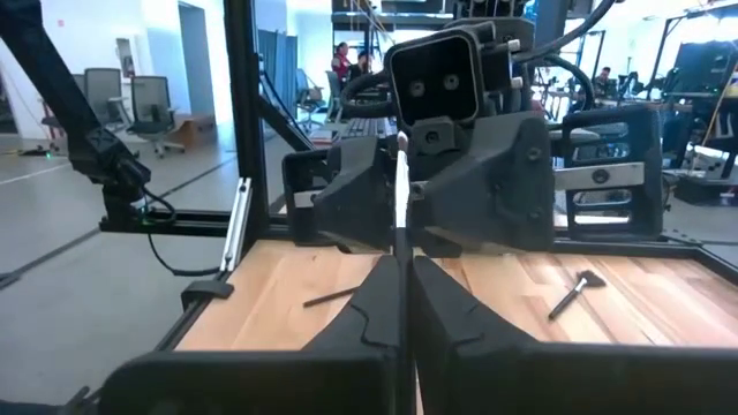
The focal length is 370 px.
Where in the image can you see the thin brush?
(401, 183)

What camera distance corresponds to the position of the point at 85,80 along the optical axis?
3.570m

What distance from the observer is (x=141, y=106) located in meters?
3.832

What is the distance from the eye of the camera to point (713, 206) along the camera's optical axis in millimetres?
3308

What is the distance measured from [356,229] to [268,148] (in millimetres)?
508

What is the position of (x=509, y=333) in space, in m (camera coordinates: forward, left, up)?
(0.064, -0.024, -0.021)

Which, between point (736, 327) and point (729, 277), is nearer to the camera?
point (736, 327)

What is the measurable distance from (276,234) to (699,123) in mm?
4578

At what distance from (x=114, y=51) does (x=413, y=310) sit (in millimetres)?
4975

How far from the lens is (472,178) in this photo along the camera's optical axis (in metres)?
0.137

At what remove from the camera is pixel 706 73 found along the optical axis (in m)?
3.525

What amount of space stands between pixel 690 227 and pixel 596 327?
3.351 meters

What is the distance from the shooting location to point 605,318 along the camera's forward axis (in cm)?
45.2

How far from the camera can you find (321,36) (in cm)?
438.7

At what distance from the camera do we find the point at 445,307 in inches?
2.92

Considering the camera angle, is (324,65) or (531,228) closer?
(531,228)

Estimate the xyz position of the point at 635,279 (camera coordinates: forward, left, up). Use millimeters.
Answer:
(541, -393, -100)

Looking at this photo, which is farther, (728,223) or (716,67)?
(716,67)
